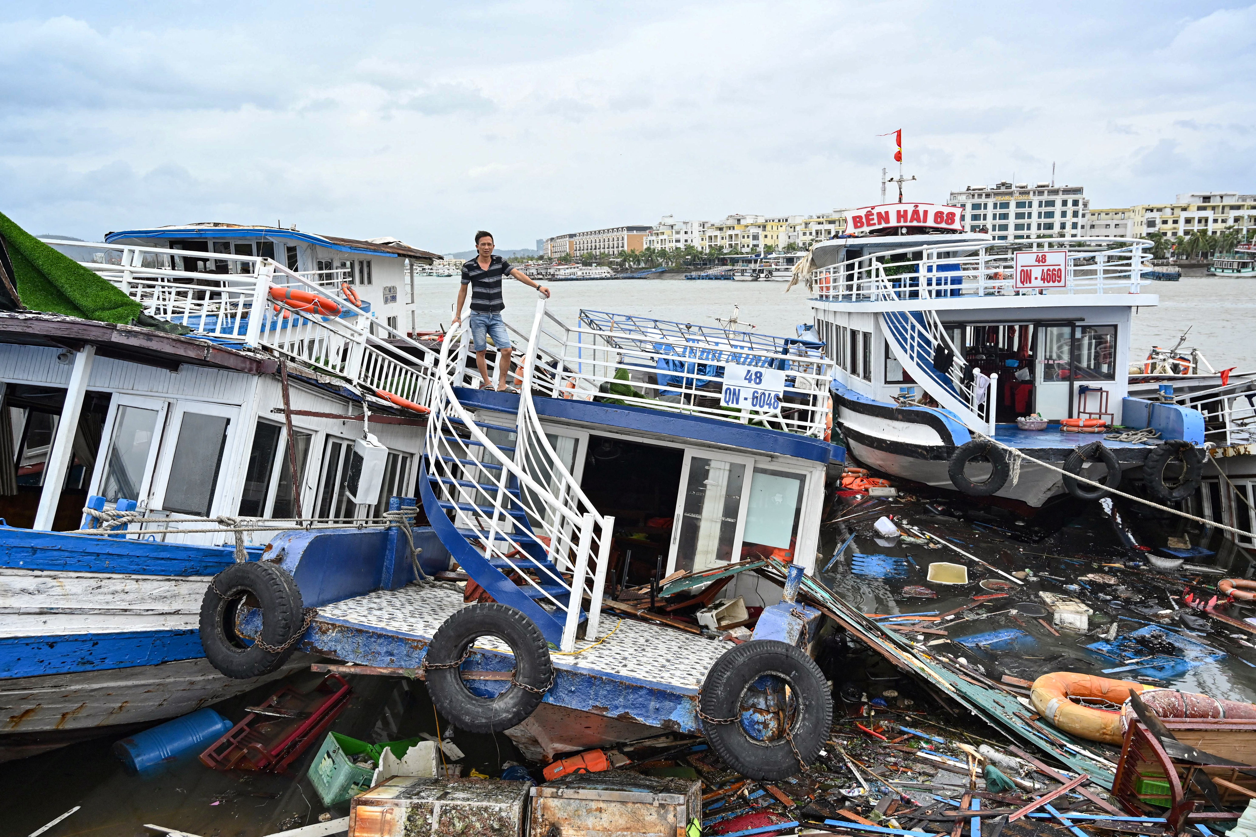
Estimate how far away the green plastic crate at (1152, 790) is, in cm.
568.4
